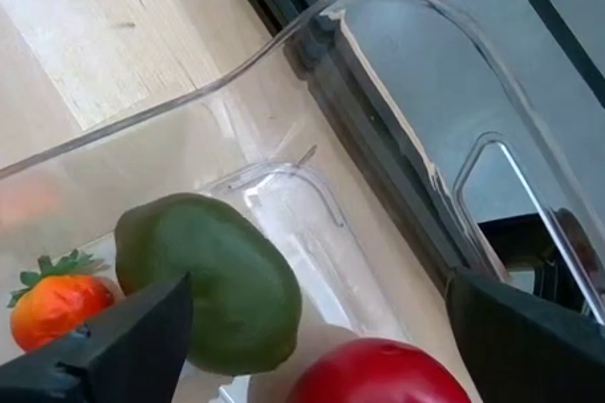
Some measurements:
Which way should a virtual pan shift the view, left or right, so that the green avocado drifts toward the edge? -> right
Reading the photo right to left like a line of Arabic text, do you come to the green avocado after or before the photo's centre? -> after
